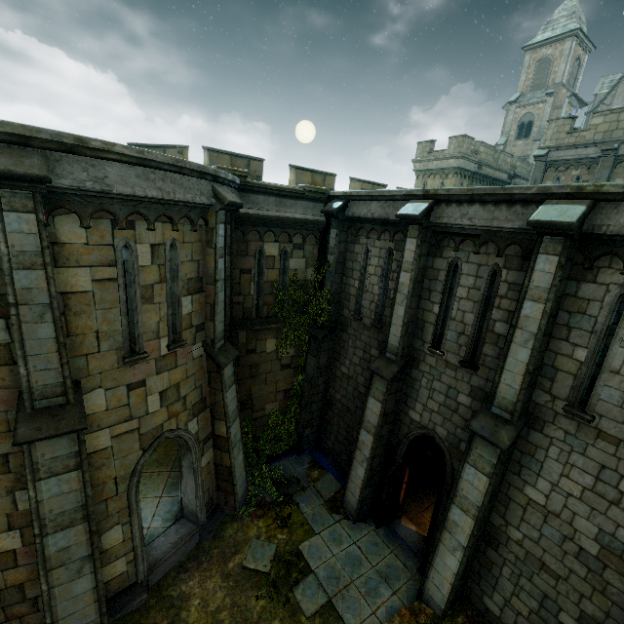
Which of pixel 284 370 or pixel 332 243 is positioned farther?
pixel 284 370

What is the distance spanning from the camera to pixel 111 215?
19.3 feet

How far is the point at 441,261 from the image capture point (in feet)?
27.1

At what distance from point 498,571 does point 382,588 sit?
303cm

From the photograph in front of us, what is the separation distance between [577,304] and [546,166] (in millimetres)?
18017

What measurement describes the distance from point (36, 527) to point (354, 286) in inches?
387

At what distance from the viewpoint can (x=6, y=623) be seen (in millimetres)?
6598

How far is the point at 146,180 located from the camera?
5996mm

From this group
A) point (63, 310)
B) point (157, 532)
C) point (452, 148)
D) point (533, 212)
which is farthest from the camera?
point (452, 148)

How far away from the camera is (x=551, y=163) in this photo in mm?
18688

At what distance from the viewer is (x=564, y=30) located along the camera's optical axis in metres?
34.9

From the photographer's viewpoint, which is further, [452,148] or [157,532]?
[452,148]

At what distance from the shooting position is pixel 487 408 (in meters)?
7.10

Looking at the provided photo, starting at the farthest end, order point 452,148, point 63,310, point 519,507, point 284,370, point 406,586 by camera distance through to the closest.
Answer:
point 452,148, point 284,370, point 406,586, point 519,507, point 63,310

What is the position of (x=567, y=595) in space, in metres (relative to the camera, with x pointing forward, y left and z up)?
(6.35, -5.21, -5.76)

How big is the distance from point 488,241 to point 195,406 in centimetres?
862

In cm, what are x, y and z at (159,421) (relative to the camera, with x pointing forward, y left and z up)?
(767, 375, -270)

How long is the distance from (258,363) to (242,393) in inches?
48.4

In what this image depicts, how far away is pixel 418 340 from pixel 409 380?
4.20ft

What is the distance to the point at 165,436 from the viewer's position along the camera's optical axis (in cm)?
784

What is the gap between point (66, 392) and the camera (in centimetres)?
589

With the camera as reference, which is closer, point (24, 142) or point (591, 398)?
point (24, 142)

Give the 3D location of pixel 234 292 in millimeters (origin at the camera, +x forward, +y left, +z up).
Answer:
(10383, 2579, 665)
